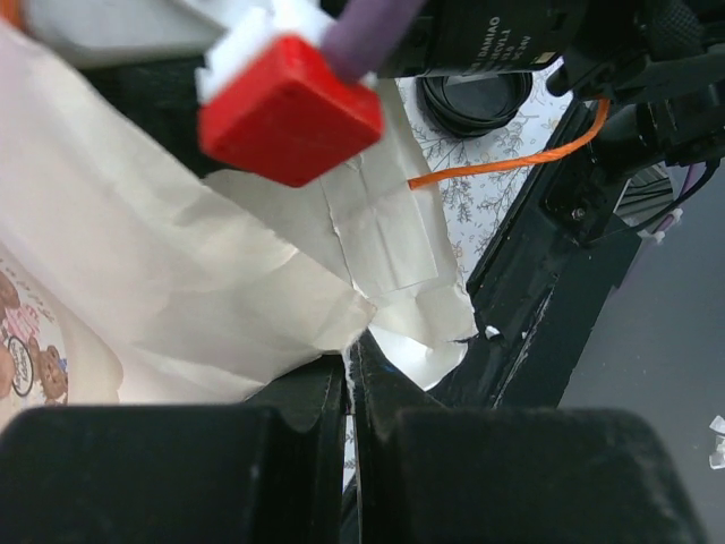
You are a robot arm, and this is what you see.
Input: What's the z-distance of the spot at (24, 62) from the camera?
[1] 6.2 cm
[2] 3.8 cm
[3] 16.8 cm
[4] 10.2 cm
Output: 1
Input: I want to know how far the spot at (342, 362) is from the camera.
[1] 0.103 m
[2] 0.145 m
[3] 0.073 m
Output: 1
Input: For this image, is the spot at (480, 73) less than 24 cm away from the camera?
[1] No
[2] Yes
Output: 2
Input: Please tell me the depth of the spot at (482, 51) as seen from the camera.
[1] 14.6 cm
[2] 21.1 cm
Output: 1
